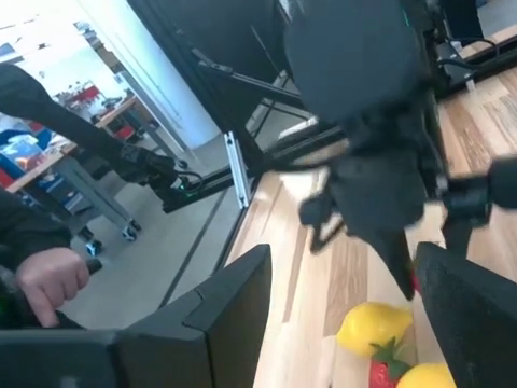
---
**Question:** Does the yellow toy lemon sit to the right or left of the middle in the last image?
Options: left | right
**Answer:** right

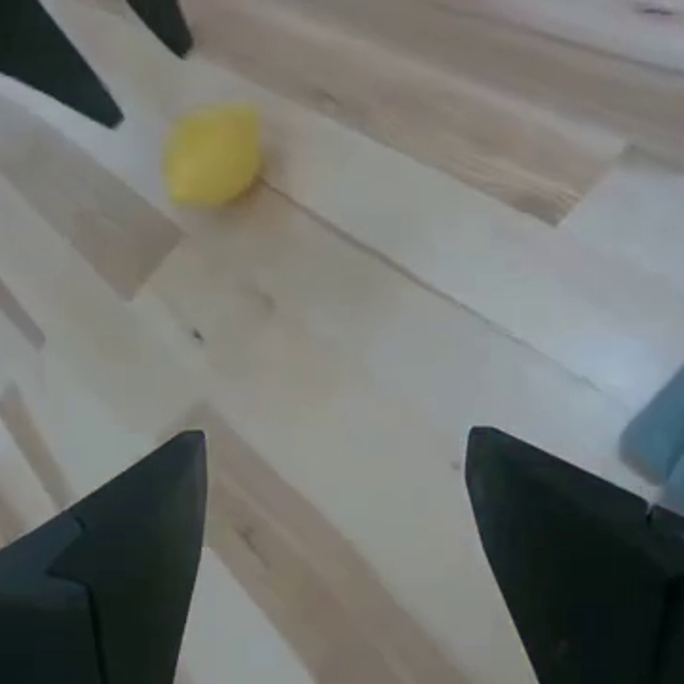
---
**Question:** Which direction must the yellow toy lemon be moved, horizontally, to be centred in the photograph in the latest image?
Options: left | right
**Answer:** right

